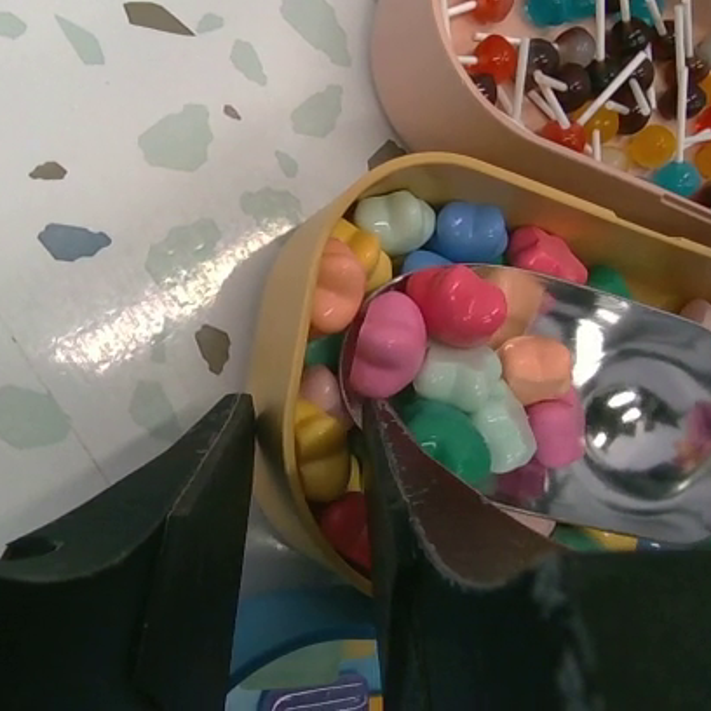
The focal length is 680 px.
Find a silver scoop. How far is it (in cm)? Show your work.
Pixel: (671, 466)
Opposite edges: (586, 525), (644, 305)
Size in the image = sqrt((644 - 586)**2 + (525 - 305)**2) = 228 px
True size ~ 6.1 cm
Depth = focal length * true size / size in the image = 680 * 6.1 / 228 = 18.2 cm
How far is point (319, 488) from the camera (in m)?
0.142
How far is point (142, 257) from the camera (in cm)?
17.0
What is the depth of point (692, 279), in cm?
21.1
